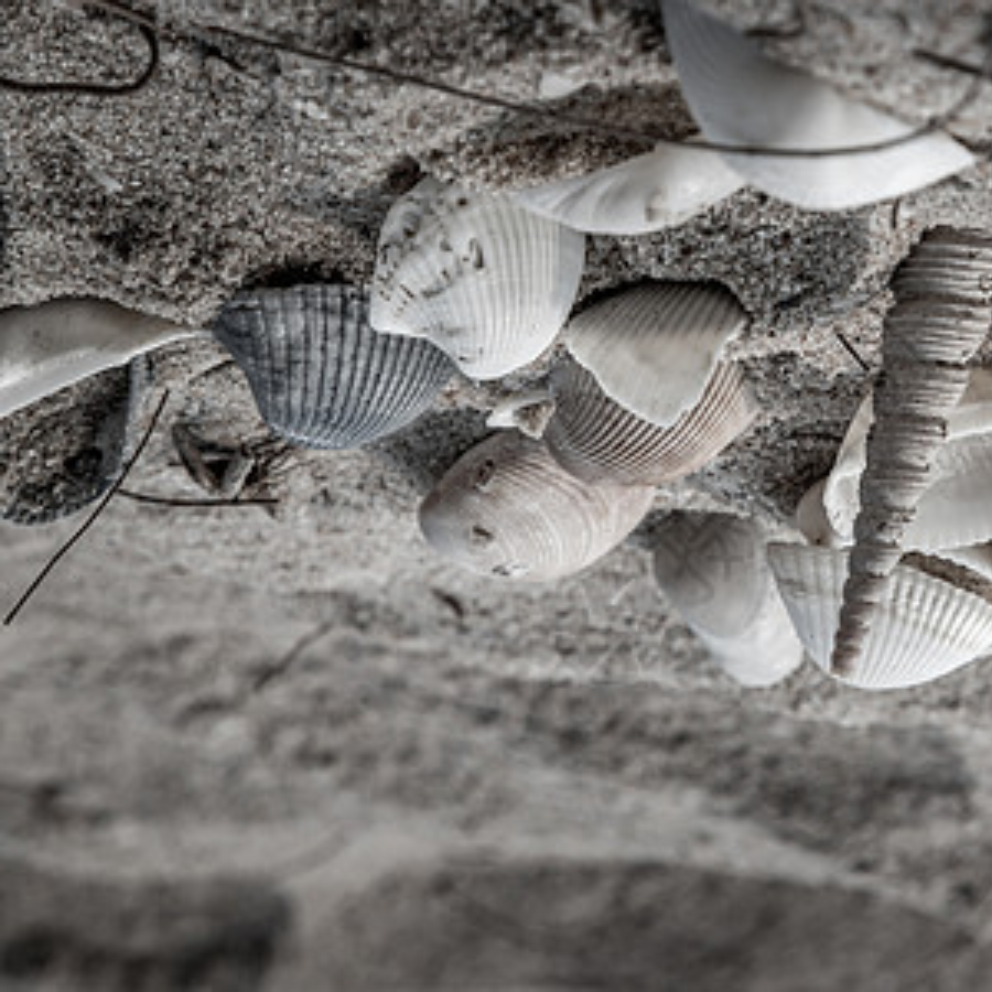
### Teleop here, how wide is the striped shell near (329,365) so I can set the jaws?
Roughly 3.2 centimetres.

